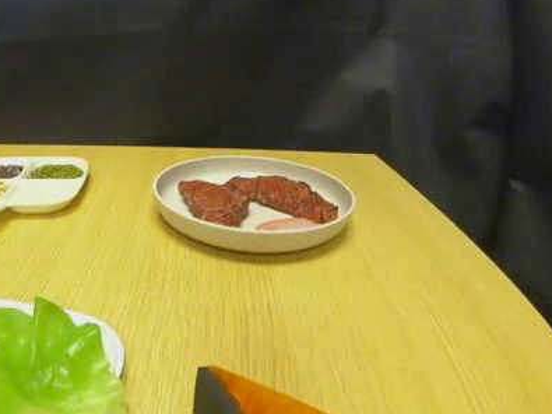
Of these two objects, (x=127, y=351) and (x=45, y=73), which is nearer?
(x=127, y=351)

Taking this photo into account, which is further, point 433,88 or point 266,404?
point 433,88

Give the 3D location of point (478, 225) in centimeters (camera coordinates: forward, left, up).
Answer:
(75.0, -36.7, -3.7)

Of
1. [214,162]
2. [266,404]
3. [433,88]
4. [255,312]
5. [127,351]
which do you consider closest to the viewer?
[266,404]

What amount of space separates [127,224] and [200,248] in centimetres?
8.1

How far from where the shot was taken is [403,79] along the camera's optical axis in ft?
2.103

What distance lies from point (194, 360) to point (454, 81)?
601 millimetres

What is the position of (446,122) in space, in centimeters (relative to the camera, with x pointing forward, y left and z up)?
(67.1, -27.7, 14.0)

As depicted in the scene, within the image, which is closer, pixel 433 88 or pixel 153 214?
pixel 153 214

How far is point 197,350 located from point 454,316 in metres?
0.194

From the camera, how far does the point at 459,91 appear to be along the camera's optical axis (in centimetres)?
65.1

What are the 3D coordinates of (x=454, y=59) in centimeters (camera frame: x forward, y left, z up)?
(63.0, -29.5, 23.9)

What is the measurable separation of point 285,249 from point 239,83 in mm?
345

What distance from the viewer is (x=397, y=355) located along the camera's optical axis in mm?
274

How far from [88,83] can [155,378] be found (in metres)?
0.518

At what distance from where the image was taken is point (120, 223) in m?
0.402

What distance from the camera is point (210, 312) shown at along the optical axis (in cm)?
29.5

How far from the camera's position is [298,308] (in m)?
0.313

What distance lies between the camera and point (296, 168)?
0.513 metres

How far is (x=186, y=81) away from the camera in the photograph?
0.609m

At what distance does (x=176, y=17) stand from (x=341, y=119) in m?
0.282

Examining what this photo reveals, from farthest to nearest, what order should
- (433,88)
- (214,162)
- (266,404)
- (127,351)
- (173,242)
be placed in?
(433,88) > (214,162) > (173,242) > (127,351) > (266,404)

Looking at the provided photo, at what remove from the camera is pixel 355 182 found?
0.572 metres
